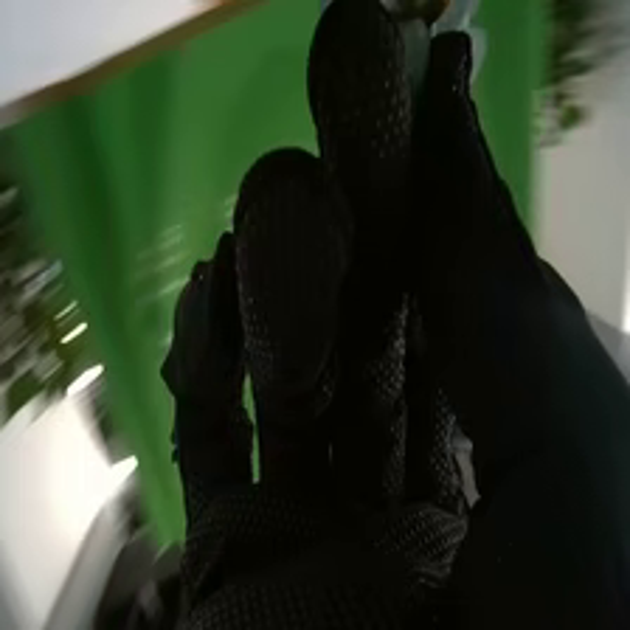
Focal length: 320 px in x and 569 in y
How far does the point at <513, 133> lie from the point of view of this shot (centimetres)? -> Close to 128.8 centimetres.
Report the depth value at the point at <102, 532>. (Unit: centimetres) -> The depth is 271.5 centimetres.
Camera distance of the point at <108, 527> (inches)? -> Its depth is about 108.0 inches.
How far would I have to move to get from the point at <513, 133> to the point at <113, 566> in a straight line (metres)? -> roughly 3.411 metres
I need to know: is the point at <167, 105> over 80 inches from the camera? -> Nope.
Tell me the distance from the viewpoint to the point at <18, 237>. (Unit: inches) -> Looks like 80.5 inches.
